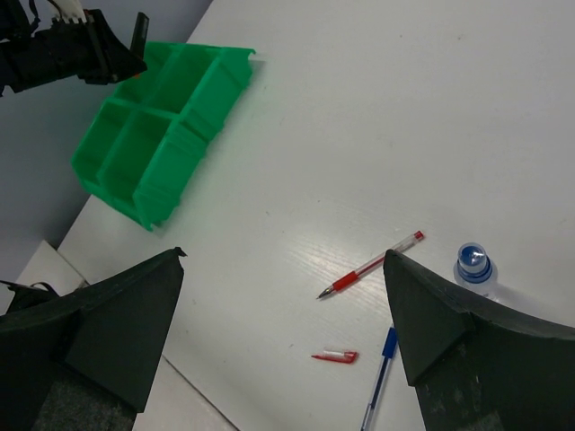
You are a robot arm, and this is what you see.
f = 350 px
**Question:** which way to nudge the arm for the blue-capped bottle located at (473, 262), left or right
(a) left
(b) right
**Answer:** (b) right

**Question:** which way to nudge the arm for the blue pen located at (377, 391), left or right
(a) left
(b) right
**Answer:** (b) right

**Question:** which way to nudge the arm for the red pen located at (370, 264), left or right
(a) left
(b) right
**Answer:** (b) right

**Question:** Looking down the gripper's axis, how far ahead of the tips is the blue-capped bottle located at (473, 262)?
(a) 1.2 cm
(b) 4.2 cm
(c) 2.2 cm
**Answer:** (b) 4.2 cm

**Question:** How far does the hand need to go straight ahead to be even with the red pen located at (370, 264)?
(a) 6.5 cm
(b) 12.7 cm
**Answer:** (b) 12.7 cm

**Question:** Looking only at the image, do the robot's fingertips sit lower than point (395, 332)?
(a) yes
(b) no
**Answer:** (b) no

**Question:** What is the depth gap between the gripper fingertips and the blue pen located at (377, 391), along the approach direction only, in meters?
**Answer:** 0.006 m

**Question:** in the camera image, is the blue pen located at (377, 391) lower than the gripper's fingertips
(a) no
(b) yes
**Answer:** (b) yes

